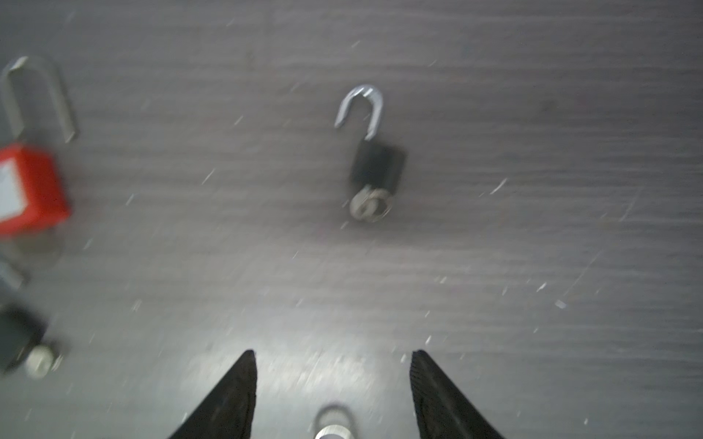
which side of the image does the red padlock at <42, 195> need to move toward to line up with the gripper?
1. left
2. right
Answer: 2
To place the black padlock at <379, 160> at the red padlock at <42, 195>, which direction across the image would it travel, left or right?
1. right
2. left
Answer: 2
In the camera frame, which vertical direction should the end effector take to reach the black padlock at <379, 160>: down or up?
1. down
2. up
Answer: 2
